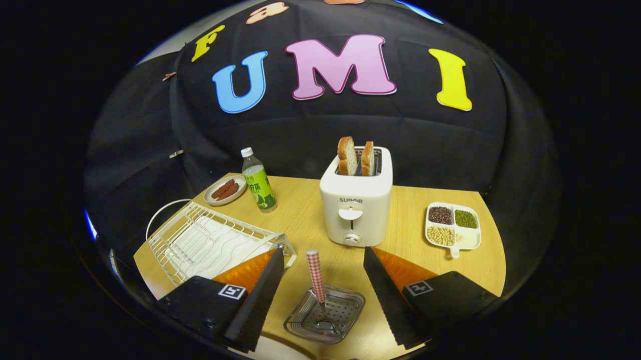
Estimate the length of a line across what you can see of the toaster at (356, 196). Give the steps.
Actual size ≈ 10.7 cm
Edge pixels: (321, 196), (390, 196)
Apparent size = 390 − 321 = 69 px
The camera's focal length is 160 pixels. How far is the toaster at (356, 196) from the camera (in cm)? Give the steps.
Distance = focal length × actual size ÷ apparent size = 160 × 10.7 ÷ 69 = 24.8 cm
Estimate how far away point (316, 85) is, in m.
0.428
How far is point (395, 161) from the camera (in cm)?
53.0
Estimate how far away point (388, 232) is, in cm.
33.1
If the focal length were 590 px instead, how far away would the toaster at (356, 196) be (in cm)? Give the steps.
Distance = focal length × actual size ÷ apparent size = 590 × 10.7 ÷ 69 = 91.5 cm
